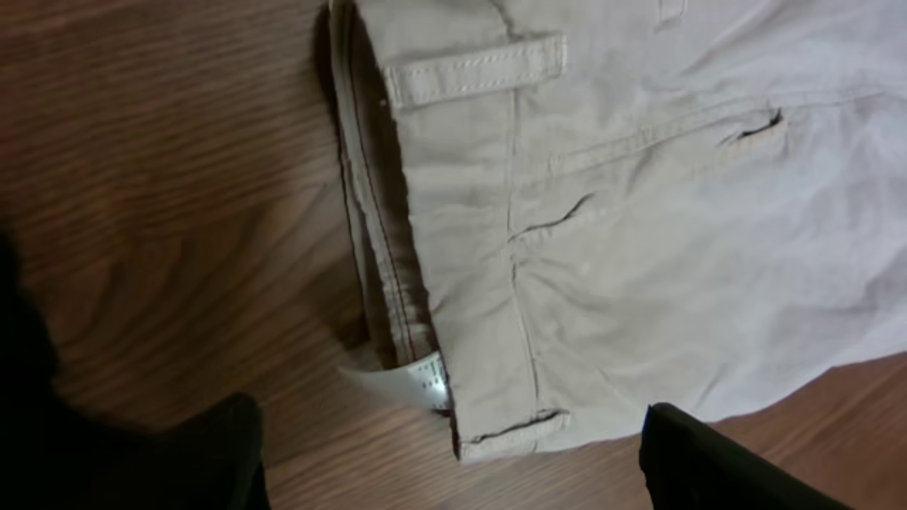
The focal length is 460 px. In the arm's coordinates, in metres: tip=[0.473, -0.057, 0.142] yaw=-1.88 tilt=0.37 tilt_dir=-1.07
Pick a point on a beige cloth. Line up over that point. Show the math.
Beige cloth: pixel (649, 142)
Spot straight below the gripper: (383, 275)
Gap right in the image ≈ 0.115 m
Gap up in the image ≈ 0.063 m
Image right, in the arm's axes = (cos(yaw), sin(yaw)) = (cos(-1.88), sin(-1.88)) = (-0.304, -0.953)
Image up, in the arm's axes = (-sin(yaw), cos(yaw)) = (0.953, -0.304)
Move = gap right × image right + gap up × image up = 0.115 × (-0.304, -0.953) + 0.063 × (0.953, -0.304) = (0.025, -0.129) m
Target = tip + move = (0.473, -0.057) + (0.025, -0.129) = (0.498, -0.186) m
Distance to move = √(0.025² + (-0.129)²) = 0.131 m
Already lined up (within 0.02 m)? 0.131 ≥ 0.02, so no
